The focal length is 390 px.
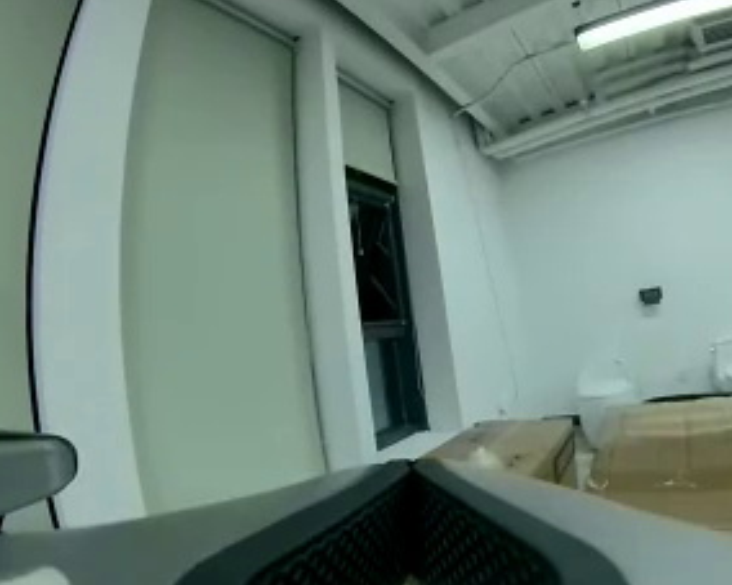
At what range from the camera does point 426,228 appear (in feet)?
7.272

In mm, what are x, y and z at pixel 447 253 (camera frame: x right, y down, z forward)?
(475, -228, 2245)

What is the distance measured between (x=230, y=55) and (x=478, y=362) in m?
2.068

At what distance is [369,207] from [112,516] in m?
1.886

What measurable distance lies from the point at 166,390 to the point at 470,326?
66.67 inches

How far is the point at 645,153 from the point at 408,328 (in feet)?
7.847

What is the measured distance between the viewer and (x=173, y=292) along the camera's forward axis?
1.206 meters

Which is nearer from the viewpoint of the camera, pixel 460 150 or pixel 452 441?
pixel 452 441

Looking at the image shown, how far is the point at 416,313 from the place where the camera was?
87.93 inches

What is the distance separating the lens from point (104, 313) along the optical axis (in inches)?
35.32

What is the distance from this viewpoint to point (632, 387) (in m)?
2.203

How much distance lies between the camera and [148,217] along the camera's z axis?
117.6 centimetres

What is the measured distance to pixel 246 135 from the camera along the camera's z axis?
1.516m

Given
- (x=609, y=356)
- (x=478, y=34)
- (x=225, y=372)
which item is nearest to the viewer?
(x=225, y=372)

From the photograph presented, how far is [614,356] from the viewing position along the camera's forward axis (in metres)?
2.658

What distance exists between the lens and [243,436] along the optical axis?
1295mm

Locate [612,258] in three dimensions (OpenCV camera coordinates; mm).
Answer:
(1940, -258, 2699)

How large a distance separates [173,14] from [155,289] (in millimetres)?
1096

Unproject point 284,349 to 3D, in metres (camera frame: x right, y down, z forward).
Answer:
(-0.314, 0.218, 1.499)

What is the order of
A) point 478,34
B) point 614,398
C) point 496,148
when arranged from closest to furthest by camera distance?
point 478,34
point 614,398
point 496,148

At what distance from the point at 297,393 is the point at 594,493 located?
42.69 inches

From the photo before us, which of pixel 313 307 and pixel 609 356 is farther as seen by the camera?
pixel 609 356

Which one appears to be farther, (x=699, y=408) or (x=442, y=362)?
(x=442, y=362)
